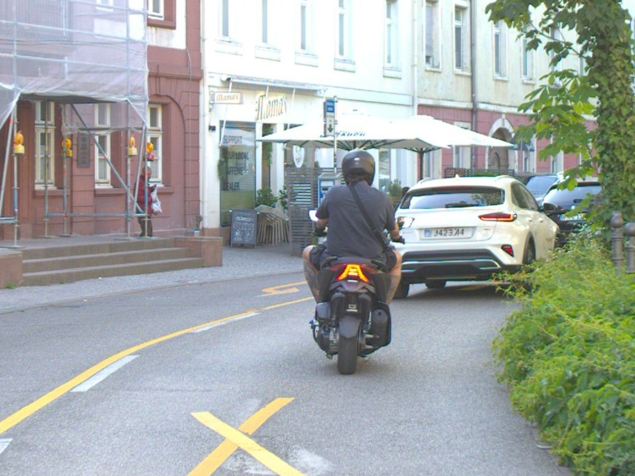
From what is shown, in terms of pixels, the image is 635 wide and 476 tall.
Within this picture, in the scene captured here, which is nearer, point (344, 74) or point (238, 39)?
point (238, 39)

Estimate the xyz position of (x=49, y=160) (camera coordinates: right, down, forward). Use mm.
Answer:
(-4635, -1336, 36362)

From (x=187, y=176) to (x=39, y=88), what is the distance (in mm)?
10928

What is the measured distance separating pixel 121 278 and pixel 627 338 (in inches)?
888

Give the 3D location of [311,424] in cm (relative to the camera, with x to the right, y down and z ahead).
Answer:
(-4, 112, 1280)

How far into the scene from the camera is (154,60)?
36.3 meters

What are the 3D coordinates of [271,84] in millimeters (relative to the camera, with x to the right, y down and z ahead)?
(-1004, -3344, 46247)

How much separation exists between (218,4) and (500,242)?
20.1 metres

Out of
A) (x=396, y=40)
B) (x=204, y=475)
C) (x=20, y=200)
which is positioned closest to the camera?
(x=204, y=475)

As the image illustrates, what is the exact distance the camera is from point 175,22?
138ft

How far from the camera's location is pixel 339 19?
5126 centimetres

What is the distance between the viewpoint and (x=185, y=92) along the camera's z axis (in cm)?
4242

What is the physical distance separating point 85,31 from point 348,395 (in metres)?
20.0

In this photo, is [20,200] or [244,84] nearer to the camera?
[20,200]

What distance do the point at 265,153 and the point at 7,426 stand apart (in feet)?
113

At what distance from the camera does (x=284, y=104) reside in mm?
47635

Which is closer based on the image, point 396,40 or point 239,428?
point 239,428

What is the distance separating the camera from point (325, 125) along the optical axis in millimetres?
50414

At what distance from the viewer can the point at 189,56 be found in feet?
140

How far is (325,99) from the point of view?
1984 inches

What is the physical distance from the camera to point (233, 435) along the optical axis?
12.3 meters

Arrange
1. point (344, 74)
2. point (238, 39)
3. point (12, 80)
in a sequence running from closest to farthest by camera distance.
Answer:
point (12, 80)
point (238, 39)
point (344, 74)

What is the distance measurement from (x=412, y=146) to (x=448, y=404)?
32929 millimetres
